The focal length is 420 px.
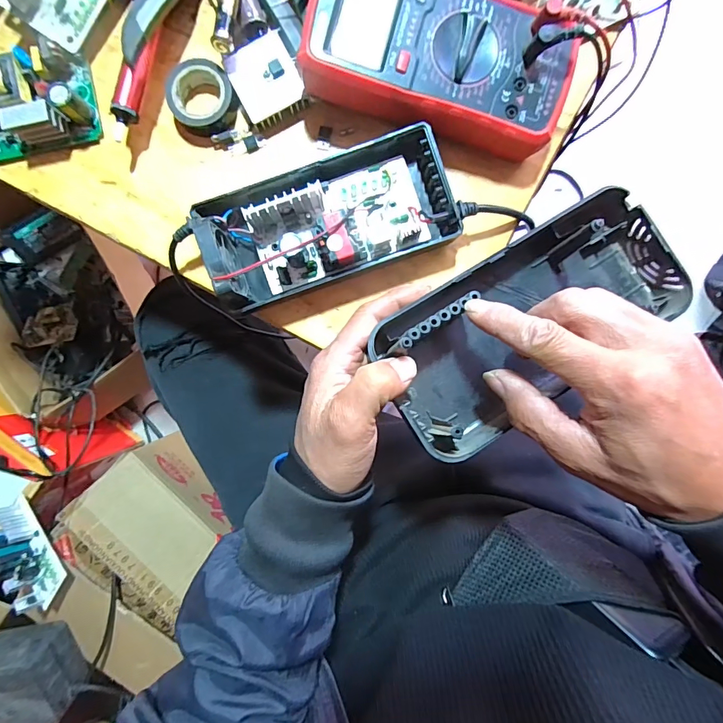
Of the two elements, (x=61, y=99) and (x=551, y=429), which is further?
(x=61, y=99)

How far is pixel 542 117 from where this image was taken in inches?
11.32

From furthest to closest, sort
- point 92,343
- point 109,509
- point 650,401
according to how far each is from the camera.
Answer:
point 92,343 → point 109,509 → point 650,401

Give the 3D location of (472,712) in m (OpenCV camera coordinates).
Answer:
(0.059, 0.187, 0.223)

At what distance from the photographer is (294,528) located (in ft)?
0.843

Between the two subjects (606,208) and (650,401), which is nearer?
(650,401)

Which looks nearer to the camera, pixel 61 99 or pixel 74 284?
pixel 61 99

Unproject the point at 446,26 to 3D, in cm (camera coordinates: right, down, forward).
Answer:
(5.6, -22.2, 27.7)

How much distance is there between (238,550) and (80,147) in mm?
332

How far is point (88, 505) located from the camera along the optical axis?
562 millimetres

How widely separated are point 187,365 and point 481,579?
339 millimetres

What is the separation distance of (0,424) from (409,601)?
0.688 metres

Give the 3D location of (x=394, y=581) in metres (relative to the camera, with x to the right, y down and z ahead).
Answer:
(0.029, 0.189, 0.360)

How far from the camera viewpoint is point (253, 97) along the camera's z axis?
0.312 meters

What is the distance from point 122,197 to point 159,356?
16.4 centimetres

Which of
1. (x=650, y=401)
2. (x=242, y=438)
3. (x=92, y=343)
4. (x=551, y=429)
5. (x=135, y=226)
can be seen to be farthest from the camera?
(x=92, y=343)

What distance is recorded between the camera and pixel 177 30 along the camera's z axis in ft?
1.076

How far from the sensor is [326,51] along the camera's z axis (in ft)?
0.904

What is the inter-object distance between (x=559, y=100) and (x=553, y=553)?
0.333 metres

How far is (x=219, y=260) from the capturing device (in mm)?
279

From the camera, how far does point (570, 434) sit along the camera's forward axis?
0.724 ft

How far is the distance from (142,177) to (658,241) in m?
0.383

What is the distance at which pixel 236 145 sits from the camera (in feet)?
1.074
